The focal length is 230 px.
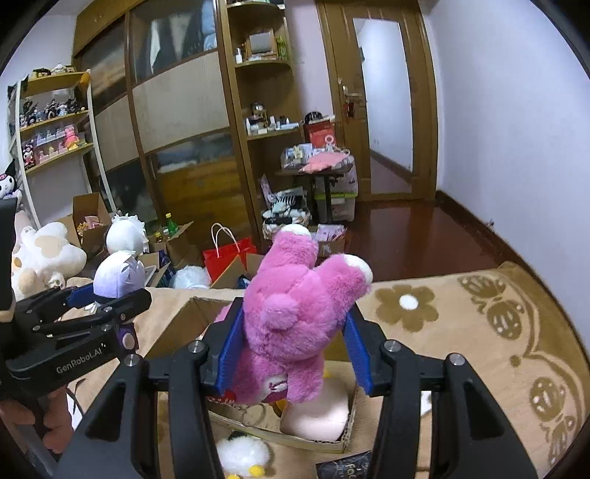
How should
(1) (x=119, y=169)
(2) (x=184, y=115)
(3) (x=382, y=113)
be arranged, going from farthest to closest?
(3) (x=382, y=113) → (1) (x=119, y=169) → (2) (x=184, y=115)

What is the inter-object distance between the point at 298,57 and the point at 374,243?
4.845ft

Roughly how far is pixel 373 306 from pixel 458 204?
169.2cm

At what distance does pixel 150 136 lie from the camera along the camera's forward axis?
1090 mm

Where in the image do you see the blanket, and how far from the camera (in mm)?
(460, 331), 271 mm

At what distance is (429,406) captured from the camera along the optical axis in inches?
7.62

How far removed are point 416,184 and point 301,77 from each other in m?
1.317

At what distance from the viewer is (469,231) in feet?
4.362

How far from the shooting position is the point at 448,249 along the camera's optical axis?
1.222 metres

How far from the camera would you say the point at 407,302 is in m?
0.353

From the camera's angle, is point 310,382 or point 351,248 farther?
point 351,248

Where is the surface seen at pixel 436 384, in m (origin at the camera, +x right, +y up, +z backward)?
(0.053, -0.052, -0.060)

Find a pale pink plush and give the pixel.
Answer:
(316, 412)

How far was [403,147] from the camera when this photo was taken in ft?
5.399

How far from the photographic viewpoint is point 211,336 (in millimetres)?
84

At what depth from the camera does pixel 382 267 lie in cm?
117.7

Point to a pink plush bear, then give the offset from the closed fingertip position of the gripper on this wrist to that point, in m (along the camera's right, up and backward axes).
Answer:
[295, 313], offset (-0.001, 0.007, 0.035)

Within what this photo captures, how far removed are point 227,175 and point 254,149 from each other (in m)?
0.239

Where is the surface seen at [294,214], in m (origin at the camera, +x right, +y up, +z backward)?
(0.001, 0.168, -1.286)

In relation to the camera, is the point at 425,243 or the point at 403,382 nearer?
the point at 403,382
